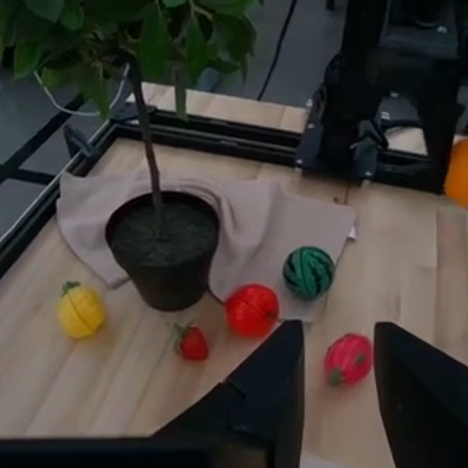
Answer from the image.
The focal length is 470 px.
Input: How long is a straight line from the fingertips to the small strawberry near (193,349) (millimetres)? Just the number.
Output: 416
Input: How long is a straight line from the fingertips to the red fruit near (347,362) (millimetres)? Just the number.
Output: 378
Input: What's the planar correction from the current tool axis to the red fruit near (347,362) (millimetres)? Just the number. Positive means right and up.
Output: 39, -198
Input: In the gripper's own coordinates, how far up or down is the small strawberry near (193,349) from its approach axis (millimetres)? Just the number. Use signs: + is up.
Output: -198
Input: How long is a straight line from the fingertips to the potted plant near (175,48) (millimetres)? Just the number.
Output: 283
